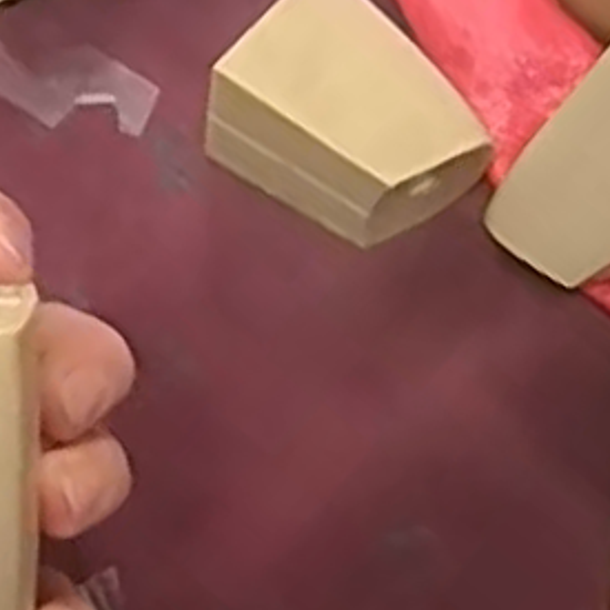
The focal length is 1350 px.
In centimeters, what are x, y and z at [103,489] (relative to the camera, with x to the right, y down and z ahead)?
(-3.8, 3.4, 25.0)

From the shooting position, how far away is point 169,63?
0.466 metres

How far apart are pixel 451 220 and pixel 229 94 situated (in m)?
0.089

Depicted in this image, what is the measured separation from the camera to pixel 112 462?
259mm

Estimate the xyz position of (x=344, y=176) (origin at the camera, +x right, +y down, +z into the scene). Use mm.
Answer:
(12, -39, 410)

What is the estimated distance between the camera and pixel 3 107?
0.459 meters

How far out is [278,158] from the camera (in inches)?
16.65

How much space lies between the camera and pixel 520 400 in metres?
0.425

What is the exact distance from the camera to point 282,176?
0.429 metres

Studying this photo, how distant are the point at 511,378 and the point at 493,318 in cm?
2.0

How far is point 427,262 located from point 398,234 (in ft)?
0.044

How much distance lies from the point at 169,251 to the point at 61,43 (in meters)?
0.086

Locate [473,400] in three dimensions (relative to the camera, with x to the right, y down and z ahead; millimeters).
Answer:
(52, 30, 426)

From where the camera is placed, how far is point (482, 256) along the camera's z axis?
440mm

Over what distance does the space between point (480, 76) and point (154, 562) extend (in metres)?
0.186

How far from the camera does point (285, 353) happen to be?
0.430m

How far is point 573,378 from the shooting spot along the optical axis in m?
0.425

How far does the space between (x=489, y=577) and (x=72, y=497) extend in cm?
19.5
